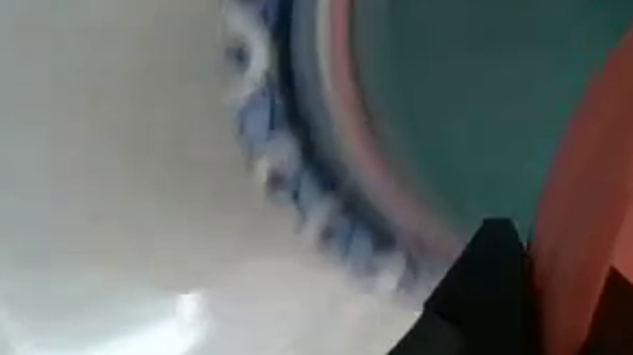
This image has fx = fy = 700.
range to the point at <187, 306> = 315 mm
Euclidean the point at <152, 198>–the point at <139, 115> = 35 mm
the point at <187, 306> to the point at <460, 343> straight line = 260 mm
